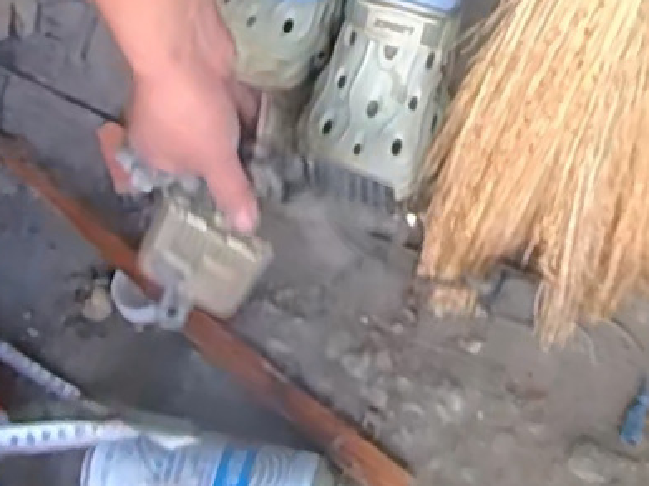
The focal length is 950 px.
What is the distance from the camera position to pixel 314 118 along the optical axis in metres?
0.725

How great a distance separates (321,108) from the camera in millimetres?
728

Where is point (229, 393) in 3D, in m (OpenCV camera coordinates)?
(-0.069, 0.113, 0.713)

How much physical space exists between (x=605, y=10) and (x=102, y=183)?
43.3cm

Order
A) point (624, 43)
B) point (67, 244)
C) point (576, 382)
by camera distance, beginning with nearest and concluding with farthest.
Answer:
point (624, 43) → point (576, 382) → point (67, 244)

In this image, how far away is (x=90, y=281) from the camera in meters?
0.766

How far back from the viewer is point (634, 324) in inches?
28.62

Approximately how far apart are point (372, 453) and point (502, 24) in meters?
0.312

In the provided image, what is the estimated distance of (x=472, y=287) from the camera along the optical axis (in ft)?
2.281

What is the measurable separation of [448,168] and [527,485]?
23.6cm

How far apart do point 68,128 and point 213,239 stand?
0.305m

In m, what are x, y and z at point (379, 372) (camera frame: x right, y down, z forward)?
(0.042, 0.097, 0.706)

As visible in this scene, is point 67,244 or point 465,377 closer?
point 465,377

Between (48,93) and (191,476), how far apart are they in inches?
14.77

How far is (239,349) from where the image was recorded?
71.7 centimetres

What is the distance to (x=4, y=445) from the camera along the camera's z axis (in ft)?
1.942

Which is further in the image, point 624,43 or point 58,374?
point 58,374

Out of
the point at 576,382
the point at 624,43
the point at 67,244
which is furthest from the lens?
the point at 67,244

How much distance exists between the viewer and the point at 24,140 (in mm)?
827

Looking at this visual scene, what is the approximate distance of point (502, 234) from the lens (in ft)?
2.284

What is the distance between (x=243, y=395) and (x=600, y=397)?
0.268 meters

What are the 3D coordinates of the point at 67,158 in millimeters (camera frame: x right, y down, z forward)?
(-215, -71, 828)
